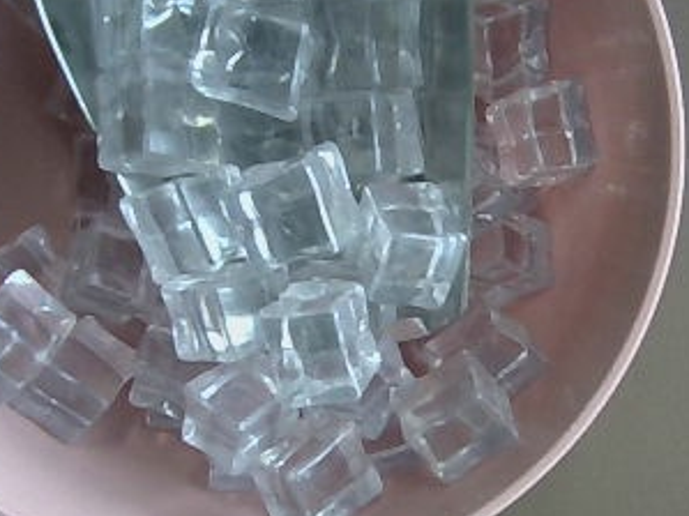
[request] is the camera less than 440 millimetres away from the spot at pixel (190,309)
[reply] yes
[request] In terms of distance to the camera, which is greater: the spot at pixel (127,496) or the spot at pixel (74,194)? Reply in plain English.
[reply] the spot at pixel (74,194)
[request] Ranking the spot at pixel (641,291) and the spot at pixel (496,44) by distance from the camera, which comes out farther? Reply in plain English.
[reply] Looks like the spot at pixel (496,44).
